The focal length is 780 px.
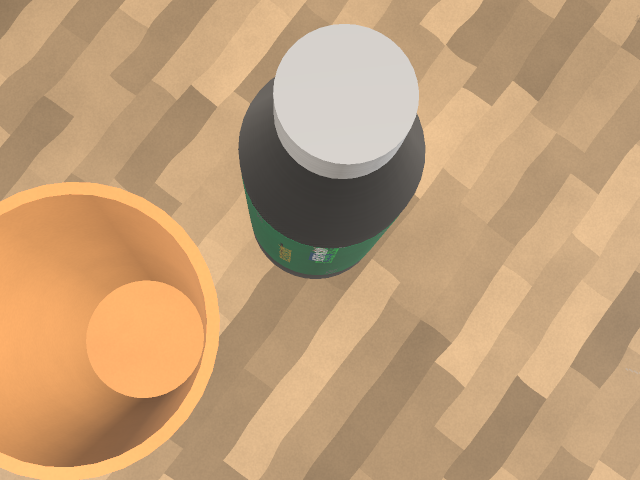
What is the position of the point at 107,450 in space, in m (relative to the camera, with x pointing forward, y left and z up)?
(0.189, 0.052, -0.051)

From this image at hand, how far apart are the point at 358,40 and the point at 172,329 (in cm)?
15.4

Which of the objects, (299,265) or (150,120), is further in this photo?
(150,120)

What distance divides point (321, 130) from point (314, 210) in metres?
0.032

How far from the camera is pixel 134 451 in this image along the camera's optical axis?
0.578 feet

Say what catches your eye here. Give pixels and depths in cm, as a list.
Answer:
- cup (97, 330): 28.0 cm

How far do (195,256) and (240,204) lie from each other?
112mm

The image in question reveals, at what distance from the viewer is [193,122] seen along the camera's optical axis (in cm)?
29.8

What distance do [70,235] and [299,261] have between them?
0.231 ft

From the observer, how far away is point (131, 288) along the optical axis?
0.928ft

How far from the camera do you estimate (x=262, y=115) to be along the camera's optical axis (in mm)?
186

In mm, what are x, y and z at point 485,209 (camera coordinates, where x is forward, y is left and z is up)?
(299, -64, 12)

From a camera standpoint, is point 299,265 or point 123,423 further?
point 299,265

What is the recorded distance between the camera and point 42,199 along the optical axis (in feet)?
0.605

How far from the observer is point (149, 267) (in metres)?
0.260

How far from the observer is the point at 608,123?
0.307 m

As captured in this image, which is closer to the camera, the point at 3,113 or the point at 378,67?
the point at 378,67

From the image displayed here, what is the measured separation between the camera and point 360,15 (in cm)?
30.8
